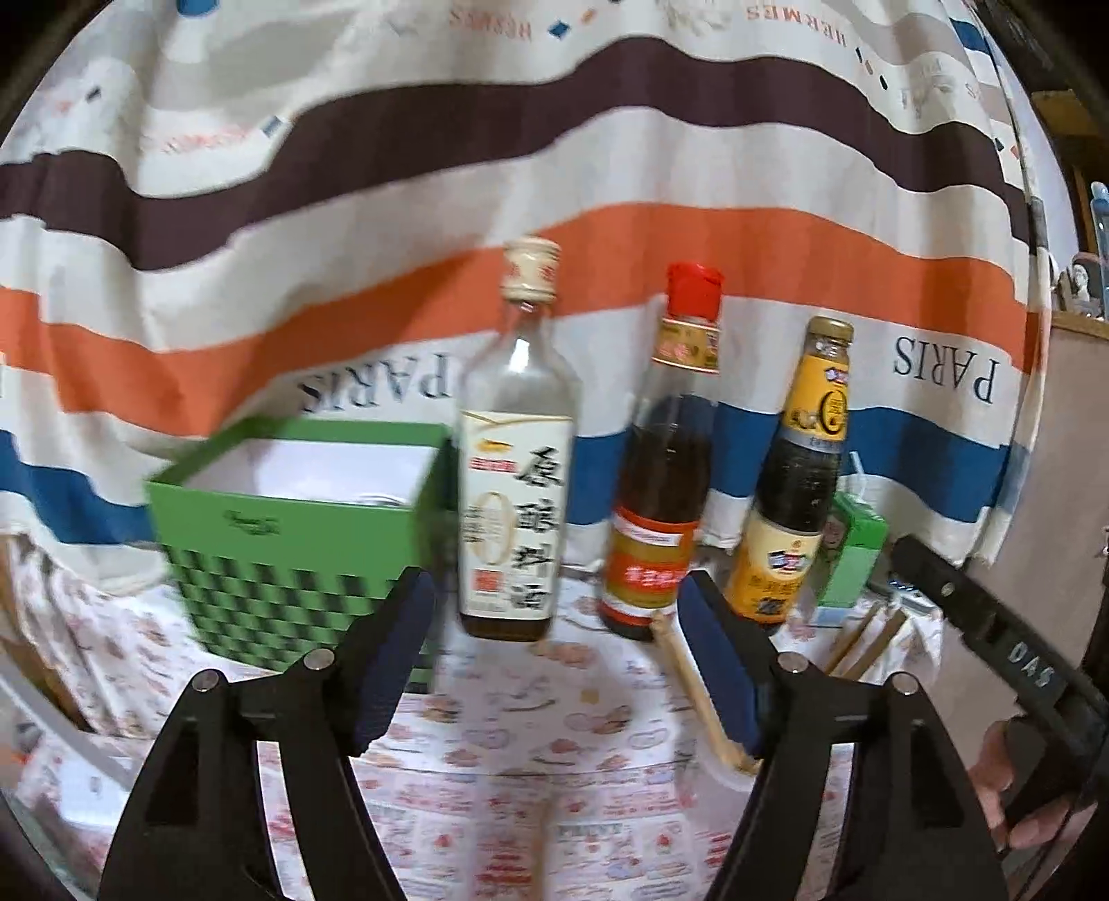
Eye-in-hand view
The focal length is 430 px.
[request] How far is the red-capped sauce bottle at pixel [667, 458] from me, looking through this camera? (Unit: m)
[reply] The camera is 0.249 meters from the red-capped sauce bottle at pixel [667, 458].
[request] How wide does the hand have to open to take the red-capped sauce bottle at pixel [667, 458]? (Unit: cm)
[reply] That'd be about 5.4 centimeters.
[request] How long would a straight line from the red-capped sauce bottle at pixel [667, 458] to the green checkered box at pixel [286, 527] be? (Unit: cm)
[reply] Best guess: 21.3 centimeters.
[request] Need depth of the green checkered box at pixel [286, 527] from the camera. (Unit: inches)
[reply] The depth is 6.8 inches.
